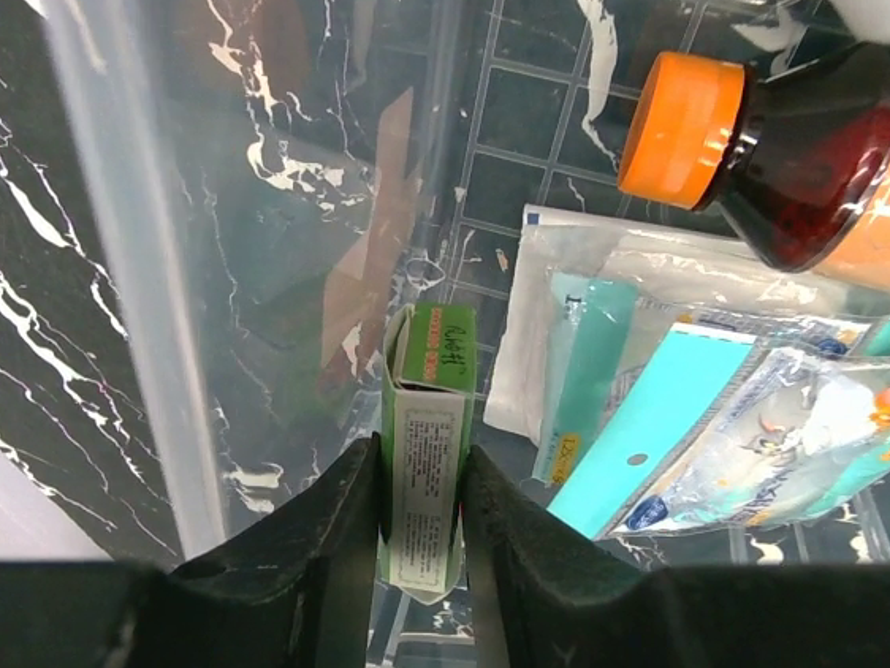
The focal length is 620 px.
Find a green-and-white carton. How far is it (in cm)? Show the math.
Pixel: (429, 345)
Opposite edges: (383, 451), (465, 453)
Span in the image = sqrt((465 - 383)^2 + (453 - 451)^2) = 82 px
True span ≈ 1.6 cm
Distance from the camera = focal length * true span / span in the image = 620 * 1.6 / 82 = 12.1 cm
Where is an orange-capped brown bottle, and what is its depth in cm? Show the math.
Pixel: (821, 159)
Opposite edges: (776, 266), (819, 61)
Span in the image = sqrt((819 - 776)^2 + (266 - 61)^2) = 209 px
True span ≈ 3.8 cm
Distance from the camera = focal length * true span / span in the image = 620 * 3.8 / 209 = 11.3 cm
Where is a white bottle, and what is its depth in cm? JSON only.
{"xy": [887, 16], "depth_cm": 9.6}
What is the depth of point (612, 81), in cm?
14.8
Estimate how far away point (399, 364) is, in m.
0.120
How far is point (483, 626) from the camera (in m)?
0.090
